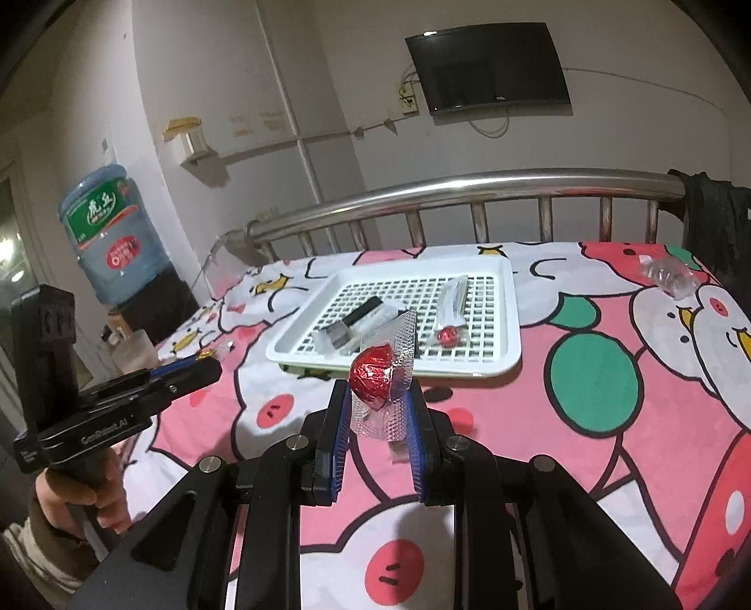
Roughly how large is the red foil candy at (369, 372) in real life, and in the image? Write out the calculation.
True size ≈ 2.3 cm
Edges: (367, 405), (372, 346)
Size in pixels = sqrt((372 - 367)^2 + (405 - 346)^2) = 59 px
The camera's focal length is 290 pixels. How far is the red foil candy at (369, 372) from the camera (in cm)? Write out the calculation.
Depth = focal length * true size / size in pixels = 290 * 2.3 / 59 = 11.3 cm
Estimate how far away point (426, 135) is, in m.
1.317
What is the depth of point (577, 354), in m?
0.260
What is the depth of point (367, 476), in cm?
22.6
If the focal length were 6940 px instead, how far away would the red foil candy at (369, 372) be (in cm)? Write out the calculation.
Depth = focal length * true size / size in pixels = 6940 * 2.3 / 59 = 270.5 cm
